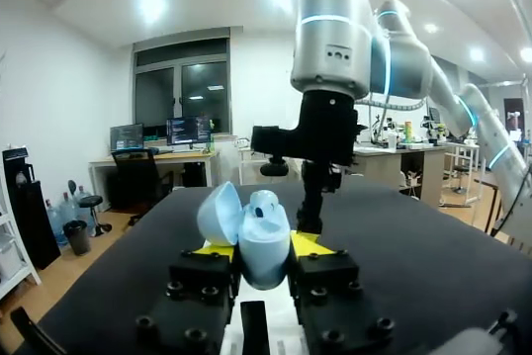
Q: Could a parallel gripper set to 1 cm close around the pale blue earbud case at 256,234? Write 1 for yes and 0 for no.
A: 0
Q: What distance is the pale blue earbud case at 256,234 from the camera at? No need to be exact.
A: 0.09 m.
